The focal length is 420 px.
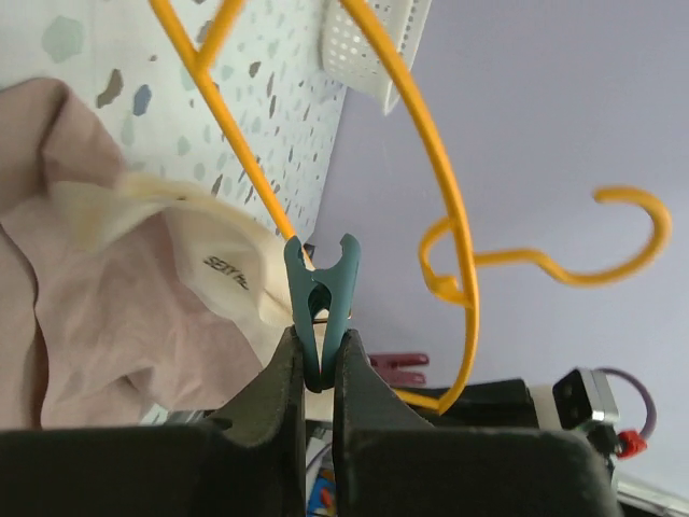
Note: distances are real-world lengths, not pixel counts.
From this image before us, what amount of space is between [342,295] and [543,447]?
9.1cm

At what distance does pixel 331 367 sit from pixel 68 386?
151mm

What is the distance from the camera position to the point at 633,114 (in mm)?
603

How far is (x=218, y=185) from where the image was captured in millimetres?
316

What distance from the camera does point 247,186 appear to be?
375 millimetres

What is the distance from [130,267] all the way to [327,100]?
41.1 cm

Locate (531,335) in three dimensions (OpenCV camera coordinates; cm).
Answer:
(33.8, 13.8, 78.6)

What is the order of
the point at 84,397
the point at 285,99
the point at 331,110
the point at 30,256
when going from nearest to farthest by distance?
1. the point at 30,256
2. the point at 84,397
3. the point at 285,99
4. the point at 331,110

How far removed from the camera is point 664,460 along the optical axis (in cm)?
84.4

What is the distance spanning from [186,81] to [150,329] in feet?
0.458

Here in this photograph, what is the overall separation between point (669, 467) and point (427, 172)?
2.579ft

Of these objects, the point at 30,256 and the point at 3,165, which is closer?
the point at 3,165

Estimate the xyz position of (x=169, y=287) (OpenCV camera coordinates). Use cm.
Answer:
(-10.7, 1.5, 24.6)

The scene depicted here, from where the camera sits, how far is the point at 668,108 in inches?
23.25

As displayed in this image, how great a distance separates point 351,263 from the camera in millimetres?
125

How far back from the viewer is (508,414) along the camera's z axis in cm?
34.4

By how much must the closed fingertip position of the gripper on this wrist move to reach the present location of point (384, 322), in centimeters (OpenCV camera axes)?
(7.5, 9.6, 69.0)

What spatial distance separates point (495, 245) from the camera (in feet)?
2.384

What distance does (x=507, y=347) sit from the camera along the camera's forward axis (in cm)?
80.6

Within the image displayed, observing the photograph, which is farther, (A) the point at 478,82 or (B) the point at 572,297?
(B) the point at 572,297

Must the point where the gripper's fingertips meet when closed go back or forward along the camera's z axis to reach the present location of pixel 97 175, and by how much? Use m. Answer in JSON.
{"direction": "forward", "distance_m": 0.027}

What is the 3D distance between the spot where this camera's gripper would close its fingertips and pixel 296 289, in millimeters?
31

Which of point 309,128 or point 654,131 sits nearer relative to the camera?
point 309,128

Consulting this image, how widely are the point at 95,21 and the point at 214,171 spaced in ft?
0.471

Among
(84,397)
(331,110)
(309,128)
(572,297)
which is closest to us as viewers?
(84,397)

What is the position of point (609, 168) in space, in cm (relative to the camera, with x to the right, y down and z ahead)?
(39.8, -14.4, 63.9)

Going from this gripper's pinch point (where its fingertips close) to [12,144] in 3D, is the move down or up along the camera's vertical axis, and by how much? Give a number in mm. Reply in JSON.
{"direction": "up", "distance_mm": 65}
